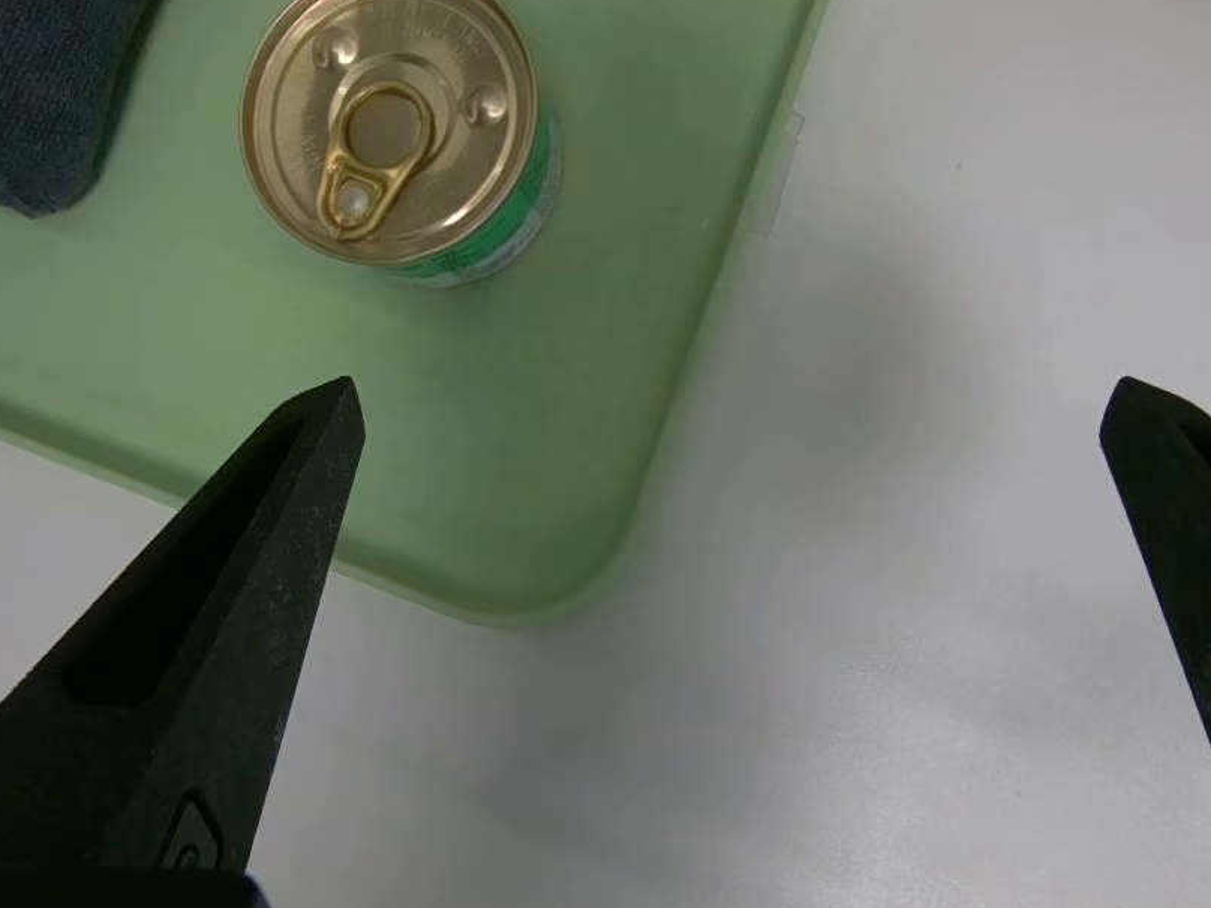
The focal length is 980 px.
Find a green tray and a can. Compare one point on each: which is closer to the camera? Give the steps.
Green tray: pixel (107, 328), depth ≈ 25.0 cm
Can: pixel (400, 129), depth ≈ 20.7 cm
Comparison: 20.7 < 25.0
Closer to the camera: can
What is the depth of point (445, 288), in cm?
24.0
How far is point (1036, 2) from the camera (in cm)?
22.8
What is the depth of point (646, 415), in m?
0.233
